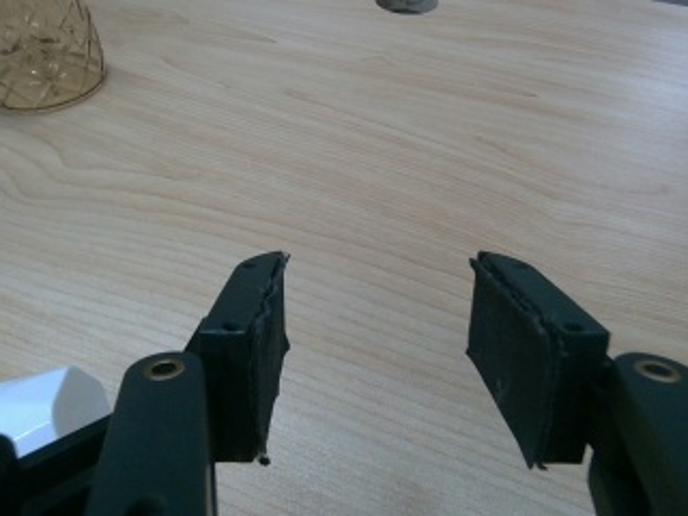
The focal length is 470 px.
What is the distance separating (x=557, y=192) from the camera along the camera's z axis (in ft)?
0.76

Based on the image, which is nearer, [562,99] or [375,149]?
[375,149]

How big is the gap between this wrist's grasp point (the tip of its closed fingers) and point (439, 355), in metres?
0.07

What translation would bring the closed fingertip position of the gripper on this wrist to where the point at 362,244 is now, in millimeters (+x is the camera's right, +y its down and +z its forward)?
(0, -13, 95)

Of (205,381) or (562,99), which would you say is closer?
(205,381)

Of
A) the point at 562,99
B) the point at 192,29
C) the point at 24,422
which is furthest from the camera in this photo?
the point at 192,29

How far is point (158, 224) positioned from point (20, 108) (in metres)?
0.13

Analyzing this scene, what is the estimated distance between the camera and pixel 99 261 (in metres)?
0.20

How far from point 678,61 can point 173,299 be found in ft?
1.17

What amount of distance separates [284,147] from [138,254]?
0.310 ft

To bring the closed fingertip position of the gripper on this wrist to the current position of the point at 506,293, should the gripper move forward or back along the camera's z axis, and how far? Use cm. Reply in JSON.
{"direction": "back", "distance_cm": 2.8}

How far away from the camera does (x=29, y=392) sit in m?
0.12

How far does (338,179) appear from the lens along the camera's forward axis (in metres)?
0.23

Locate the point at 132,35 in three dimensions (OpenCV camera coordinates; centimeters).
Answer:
(-14.8, -15.6, 32.4)

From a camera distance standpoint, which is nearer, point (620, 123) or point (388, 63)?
point (620, 123)

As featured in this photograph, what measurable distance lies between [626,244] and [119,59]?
1.037ft

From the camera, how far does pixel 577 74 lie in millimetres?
302

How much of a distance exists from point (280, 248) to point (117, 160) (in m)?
0.11

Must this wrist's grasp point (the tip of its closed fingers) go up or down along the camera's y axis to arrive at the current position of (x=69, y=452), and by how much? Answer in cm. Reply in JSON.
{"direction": "down", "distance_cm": 2.0}

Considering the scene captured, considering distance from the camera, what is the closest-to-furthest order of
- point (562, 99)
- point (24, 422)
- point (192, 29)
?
point (24, 422) < point (562, 99) < point (192, 29)

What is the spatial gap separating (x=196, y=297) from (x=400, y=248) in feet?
0.29

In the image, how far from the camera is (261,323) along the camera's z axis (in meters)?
0.08

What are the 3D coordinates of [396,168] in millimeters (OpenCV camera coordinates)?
(27, -46, 240)

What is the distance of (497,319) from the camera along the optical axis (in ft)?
0.29

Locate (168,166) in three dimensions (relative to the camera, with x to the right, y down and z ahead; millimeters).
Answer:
(-89, -47, 237)

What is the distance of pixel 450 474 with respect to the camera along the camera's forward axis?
0.486ft

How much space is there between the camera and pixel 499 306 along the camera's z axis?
0.285 feet
